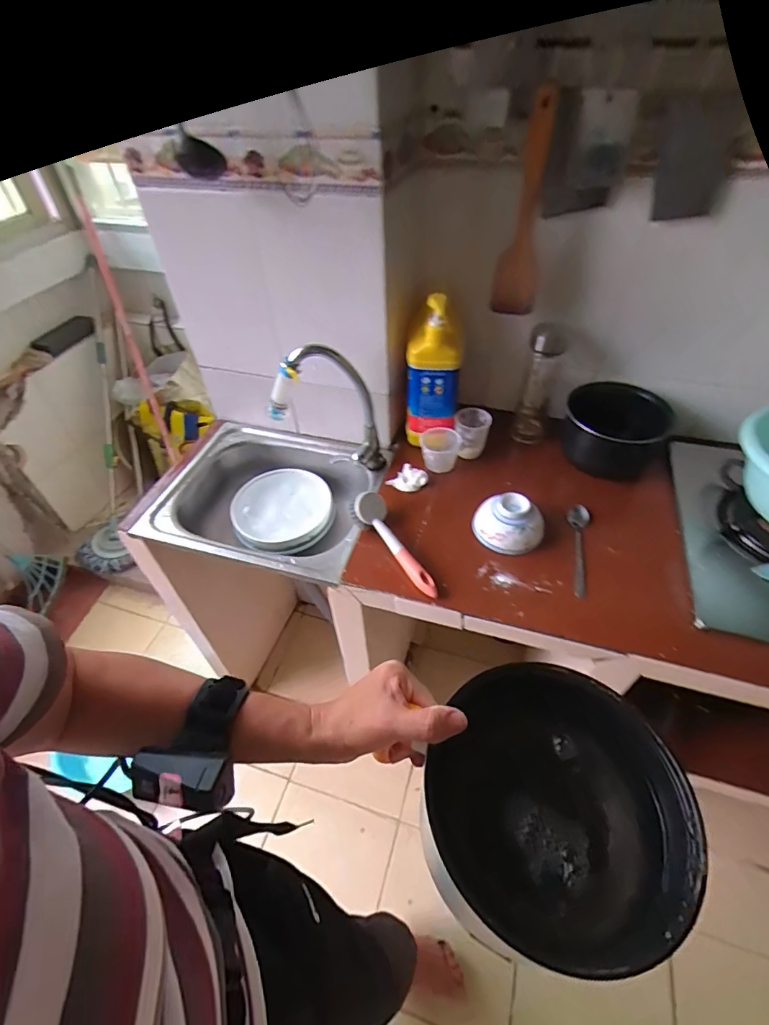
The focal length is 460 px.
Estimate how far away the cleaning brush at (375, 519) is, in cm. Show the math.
Edges: (364, 492), (430, 599)
True size across the line of sight ~ 19.0 cm
Size in pixels = sqrt((430 - 364)**2 + (599 - 492)**2) = 126 px
Distance from the camera = focal length * true size / size in pixels = 460 * 19.0 / 126 = 69.4 cm
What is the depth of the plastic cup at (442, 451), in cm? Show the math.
Edges: (439, 427), (439, 474)
True size across the line of sight ~ 8.6 cm
Size in pixels = 474 - 427 = 47 px
Distance from the camera = focal length * true size / size in pixels = 460 * 8.6 / 47 = 84.2 cm
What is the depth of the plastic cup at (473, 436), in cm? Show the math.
Edges: (473, 407), (473, 460)
True size across the line of sight ~ 9.8 cm
Size in pixels = 460 - 407 = 53 px
Distance from the camera = focal length * true size / size in pixels = 460 * 9.8 / 53 = 85.1 cm
